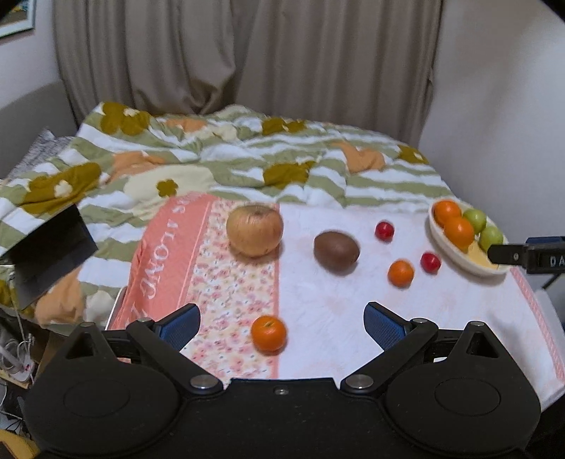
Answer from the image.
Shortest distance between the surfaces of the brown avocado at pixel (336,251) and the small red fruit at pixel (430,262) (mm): 111 mm
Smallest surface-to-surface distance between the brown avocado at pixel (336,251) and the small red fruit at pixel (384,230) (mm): 75 mm
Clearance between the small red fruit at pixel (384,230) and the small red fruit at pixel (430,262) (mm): 57 mm
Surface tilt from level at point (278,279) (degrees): 0 deg
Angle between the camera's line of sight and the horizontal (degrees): 42 deg
